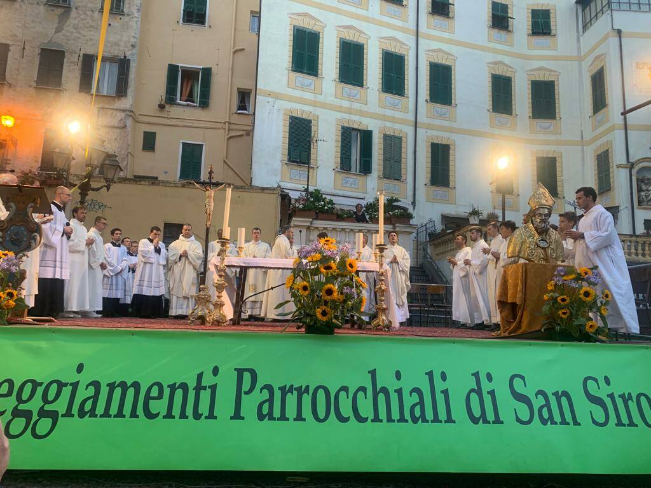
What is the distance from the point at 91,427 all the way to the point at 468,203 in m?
21.2

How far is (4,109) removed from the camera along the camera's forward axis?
20016mm

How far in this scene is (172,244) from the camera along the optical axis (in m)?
11.4

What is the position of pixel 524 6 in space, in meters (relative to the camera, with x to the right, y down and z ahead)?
(9.74, -11.60, 25.14)

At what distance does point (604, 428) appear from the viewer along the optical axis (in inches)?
148

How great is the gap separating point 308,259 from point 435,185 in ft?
60.8

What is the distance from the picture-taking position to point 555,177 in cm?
2406

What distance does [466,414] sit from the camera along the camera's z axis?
3.72m

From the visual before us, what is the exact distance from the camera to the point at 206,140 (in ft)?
72.7

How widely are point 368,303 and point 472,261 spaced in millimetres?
2668

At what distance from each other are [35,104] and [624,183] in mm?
24408

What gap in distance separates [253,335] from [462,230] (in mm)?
14505

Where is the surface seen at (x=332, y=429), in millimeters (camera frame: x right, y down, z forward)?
(51, 1290, 3570)

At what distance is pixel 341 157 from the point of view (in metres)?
21.3

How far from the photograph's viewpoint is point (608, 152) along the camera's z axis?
22.7 metres

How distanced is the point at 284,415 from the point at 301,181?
17208 millimetres

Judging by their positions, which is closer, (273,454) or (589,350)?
(273,454)

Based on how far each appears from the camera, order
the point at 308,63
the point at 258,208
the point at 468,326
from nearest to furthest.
the point at 468,326 < the point at 258,208 < the point at 308,63

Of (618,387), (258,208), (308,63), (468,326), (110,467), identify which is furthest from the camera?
(308,63)

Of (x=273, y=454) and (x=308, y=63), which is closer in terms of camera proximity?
(x=273, y=454)

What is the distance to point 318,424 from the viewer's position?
3584 mm

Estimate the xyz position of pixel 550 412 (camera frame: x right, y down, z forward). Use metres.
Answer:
(1.66, 1.25, 3.80)

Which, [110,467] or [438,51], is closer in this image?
[110,467]
